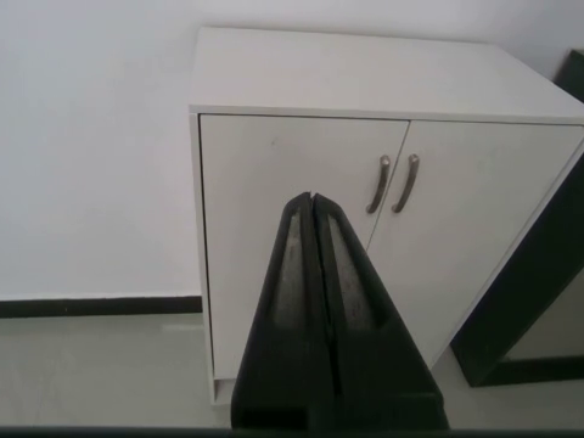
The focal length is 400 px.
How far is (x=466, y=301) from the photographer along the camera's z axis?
72.5cm

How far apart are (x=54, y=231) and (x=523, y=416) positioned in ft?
3.838

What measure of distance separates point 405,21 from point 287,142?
0.362 metres

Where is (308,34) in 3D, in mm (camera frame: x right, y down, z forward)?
(25, -284, 619)

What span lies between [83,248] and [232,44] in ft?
1.898

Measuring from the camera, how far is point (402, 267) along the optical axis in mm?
631

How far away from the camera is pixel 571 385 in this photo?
3.424 feet

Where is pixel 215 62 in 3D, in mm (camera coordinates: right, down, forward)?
(-94, -193, 491)

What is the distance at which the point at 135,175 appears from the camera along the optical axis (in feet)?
2.492

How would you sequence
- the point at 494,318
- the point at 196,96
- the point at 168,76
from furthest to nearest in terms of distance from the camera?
the point at 494,318 → the point at 168,76 → the point at 196,96

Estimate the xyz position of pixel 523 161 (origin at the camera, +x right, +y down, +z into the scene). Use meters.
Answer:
(0.297, -0.074, 0.521)

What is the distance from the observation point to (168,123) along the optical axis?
0.699 metres

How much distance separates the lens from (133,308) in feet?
3.290

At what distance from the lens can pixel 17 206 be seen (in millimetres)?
771

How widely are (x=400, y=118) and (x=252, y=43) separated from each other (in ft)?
0.826

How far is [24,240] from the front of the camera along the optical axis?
2.717 feet

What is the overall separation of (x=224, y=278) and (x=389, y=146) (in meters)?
0.289

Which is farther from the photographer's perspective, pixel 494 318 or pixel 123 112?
pixel 494 318

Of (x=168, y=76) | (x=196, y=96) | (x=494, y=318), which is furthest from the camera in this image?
(x=494, y=318)

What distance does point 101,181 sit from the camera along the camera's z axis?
2.486 feet

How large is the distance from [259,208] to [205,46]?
23.3cm

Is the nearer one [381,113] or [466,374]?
[381,113]

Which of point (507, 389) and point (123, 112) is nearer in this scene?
point (123, 112)
